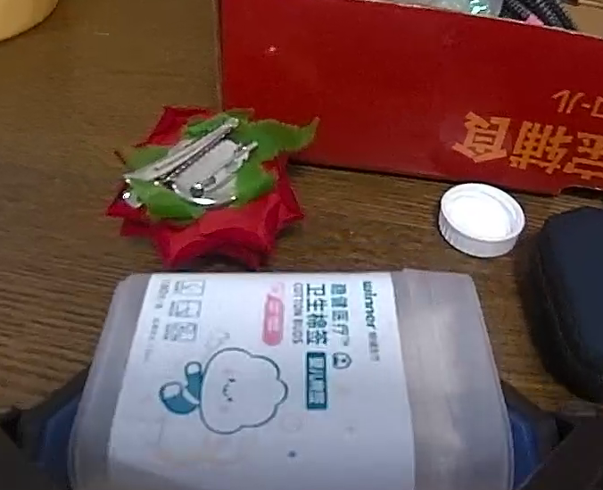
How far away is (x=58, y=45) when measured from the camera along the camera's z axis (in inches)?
12.74

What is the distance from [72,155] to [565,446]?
22.3 centimetres

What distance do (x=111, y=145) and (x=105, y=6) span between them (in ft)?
0.475

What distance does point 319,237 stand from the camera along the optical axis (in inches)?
8.98

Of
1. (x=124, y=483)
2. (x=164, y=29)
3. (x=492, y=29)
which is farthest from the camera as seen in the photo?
(x=164, y=29)

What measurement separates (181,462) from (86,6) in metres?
0.328

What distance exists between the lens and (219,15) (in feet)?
0.698

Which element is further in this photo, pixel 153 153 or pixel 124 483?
pixel 153 153

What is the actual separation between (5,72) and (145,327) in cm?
24.3

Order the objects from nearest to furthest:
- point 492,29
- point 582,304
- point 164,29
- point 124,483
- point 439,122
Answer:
point 124,483
point 582,304
point 492,29
point 439,122
point 164,29

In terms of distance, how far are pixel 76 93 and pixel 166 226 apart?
0.133 metres

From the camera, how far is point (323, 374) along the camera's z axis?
0.112m

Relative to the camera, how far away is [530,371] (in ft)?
0.621

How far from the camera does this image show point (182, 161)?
0.198 metres

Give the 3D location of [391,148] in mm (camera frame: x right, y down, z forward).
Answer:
(33, -35, 241)

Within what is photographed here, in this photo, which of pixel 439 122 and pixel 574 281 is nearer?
pixel 574 281

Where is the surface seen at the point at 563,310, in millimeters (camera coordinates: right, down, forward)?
(76, 19, 180)

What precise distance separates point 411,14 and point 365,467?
0.484ft

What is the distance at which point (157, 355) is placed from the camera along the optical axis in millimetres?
115

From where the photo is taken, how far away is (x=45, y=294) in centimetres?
20.4

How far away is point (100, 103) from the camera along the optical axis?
28.4cm

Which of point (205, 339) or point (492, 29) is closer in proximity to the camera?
point (205, 339)

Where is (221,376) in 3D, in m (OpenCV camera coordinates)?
(-0.014, 0.023, 0.112)
